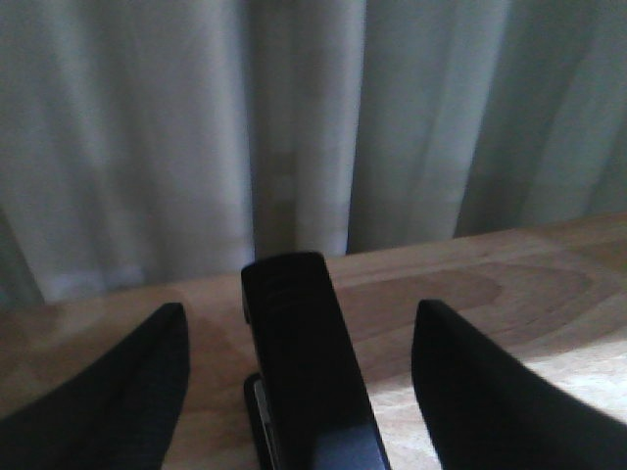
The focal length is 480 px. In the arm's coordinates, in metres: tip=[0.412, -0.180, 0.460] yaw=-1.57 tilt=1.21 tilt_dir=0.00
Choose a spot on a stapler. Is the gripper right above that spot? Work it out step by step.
Stapler: at (306, 372)
Spot straight below the gripper: (298, 444)
Gap right in the image ≈ 0.003 m
Gap up in the image ≈ 0.023 m
Image right, in the arm's axes = (cos(yaw), sin(yaw)) = (cos(-1.57), sin(-1.57)) = (0.001, -1.000)
Image up, in the arm's axes = (-sin(yaw), cos(yaw)) = (1.000, 0.001)
Move = gap right × image right + gap up × image up = 0.003 × (0.001, -1.000) + 0.023 × (1.000, 0.001) = (0.023, -0.003) m
Goal = tip + move = (0.412, -0.180) + (0.023, -0.003) = (0.435, -0.183) m
Distance to move = √(0.023² + (-0.003)²) = 0.023 m
Lined up (within 0.02 m)? 0.023 ≥ 0.02, so no
